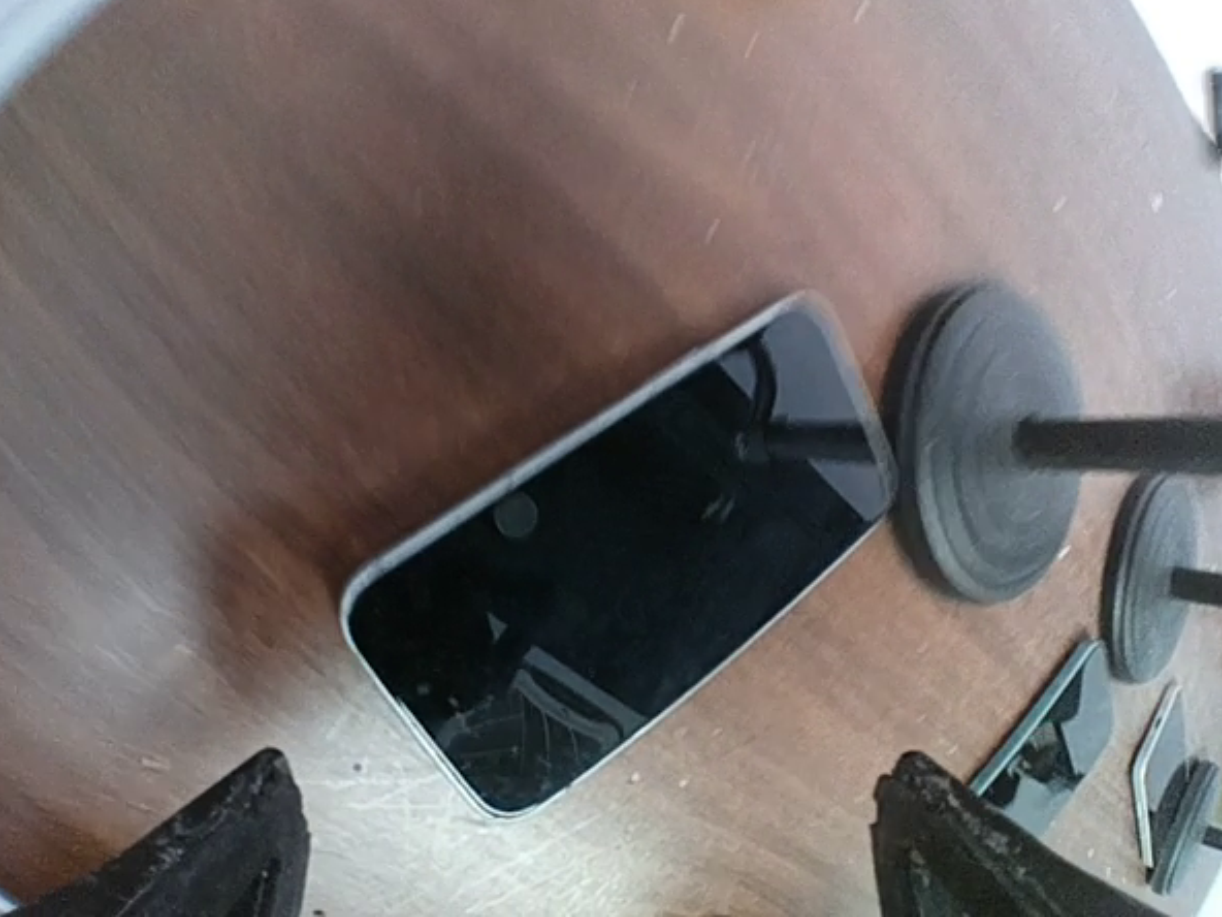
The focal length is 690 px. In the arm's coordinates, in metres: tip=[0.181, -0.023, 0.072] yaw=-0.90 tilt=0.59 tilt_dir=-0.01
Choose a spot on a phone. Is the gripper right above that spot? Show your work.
Phone: at (531, 628)
Spot straight below the gripper: (488, 683)
Offset right in the image ≈ 0.011 m
Offset up in the image ≈ 0.012 m
Image right, in the arm's axes = (cos(yaw), sin(yaw)) = (cos(-0.90), sin(-0.90)) = (0.622, -0.783)
Image up, in the arm's axes = (-sin(yaw), cos(yaw)) = (0.783, 0.622)
Move = offset right · image right + offset up · image up = 0.011 · (0.622, -0.783) + 0.012 · (0.783, 0.622) = (0.016, -0.001) m
Goal = tip + move = (0.181, -0.023) + (0.016, -0.001) = (0.197, -0.024) m
Distance to move = √(0.016² + (-0.001)²) = 0.016 m
Lined up (within 0.02 m)? 0.016 < 0.02, so yes
